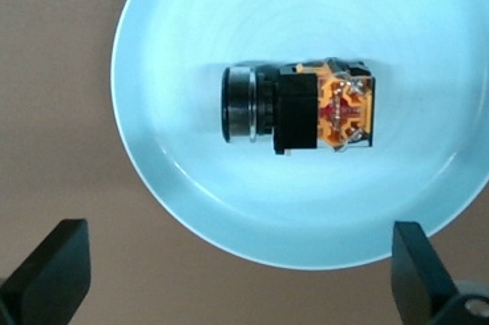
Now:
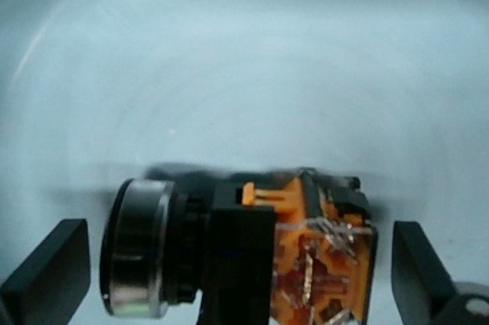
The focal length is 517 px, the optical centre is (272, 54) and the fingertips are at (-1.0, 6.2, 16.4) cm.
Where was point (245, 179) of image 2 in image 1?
[296, 63]
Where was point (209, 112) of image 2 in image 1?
[271, 26]
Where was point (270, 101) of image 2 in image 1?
[307, 17]
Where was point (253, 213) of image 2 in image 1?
[303, 75]
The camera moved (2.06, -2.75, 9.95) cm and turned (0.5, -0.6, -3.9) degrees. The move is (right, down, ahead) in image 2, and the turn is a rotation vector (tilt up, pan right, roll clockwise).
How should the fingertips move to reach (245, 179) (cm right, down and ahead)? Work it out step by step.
Match in image 1: (296, 63)
Lens distortion: small
Without the rotation = (296, 63) rotated by (-0.5, 0.6, 3.9) degrees = (301, 69)
Disparity in y = 69 - 179 = -110 px
Pixels from centre = 69 - 54 = 15 px
Depth = (focal length · move down - pixels from centre · move ahead) / disparity = (517 · (-2.75) - 15 · 9.95) / (-110) = (-1421.75 - 149.25) / (-110) = -1571 / (-110) = 14.3 cm
Right of the camera = (x - centre x) · depth / focal length = (245 - 272) · 14.3 / 517 = -0.7 cm
Down from the camera = (y - centre y) · depth / focal length = (179 - 54) · 14.3 / 517 = 3.5 cm
From the fingertips = (right, down, depth) - fingertips = (-0.7, 3.5, 14.3) - (-1.0, 6.2, 16.4) = (0.3, -2.7, -2.1) cm
Is that point where the fingertips would close? no
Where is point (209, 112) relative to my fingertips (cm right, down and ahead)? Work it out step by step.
Match in image 1: (271, 26)
Lens distortion: small
Without the rotation = (271, 26) rotated by (-0.5, 0.6, 3.9) degrees = (278, 31)
Disparity in y = 31 - 112 = -81 px
Pixels from centre = 31 - 54 = -23 px
Depth = (focal length · move down - pixels from centre · move ahead) / disparity = (517 · (-2.75) - (-23) · 9.95) / (-81) = (-1421.75 - (-228.85)) / (-81) = -1192.9 / (-81) = 14.7 cm
Right of the camera = (x - centre x) · depth / focal length = (209 - 272) · 14.7 / 517 = -1.8 cm
Down from the camera = (y - centre y) · depth / focal length = (112 - 54) · 14.7 / 517 = 1.6 cm
From the fingertips = (right, down, depth) - fingertips = (-1.8, 1.6, 14.7) - (-1.0, 6.2, 16.4) = (-0.8, -4.6, -1.7) cm
Is that point where the fingertips would close? no
